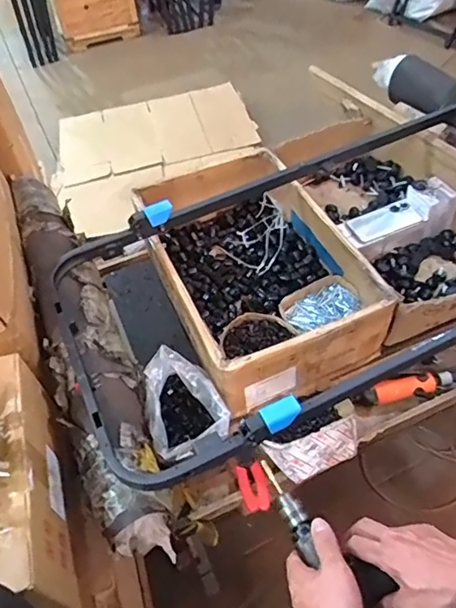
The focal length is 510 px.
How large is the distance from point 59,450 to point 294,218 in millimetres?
722

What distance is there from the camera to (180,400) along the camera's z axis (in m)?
0.928

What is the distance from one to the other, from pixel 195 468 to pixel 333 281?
528mm

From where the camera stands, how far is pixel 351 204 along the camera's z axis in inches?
52.36

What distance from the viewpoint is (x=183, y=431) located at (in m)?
0.932

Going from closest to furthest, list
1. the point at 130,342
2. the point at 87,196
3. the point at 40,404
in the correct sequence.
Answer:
the point at 40,404 → the point at 130,342 → the point at 87,196

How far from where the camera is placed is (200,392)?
0.894m

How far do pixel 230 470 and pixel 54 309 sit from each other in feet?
1.410

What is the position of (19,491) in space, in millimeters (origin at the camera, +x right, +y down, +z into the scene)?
(-267, 240, 653)

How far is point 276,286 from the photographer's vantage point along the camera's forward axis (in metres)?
1.120

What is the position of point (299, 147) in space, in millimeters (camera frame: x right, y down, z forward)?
(189, -415, 1347)

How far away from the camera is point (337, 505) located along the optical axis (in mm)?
1528

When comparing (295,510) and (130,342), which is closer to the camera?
(295,510)

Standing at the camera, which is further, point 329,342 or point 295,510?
point 329,342

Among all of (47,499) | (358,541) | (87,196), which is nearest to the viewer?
(358,541)

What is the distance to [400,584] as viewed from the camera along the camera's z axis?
1.881 feet

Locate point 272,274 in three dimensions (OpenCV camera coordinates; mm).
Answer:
(98, -66, 1141)

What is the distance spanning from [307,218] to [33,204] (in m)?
0.607

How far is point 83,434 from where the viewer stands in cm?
77.3

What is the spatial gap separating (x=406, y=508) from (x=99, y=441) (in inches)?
44.51

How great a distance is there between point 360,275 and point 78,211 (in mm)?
1813

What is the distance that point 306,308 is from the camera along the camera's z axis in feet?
3.416

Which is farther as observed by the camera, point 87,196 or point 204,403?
point 87,196
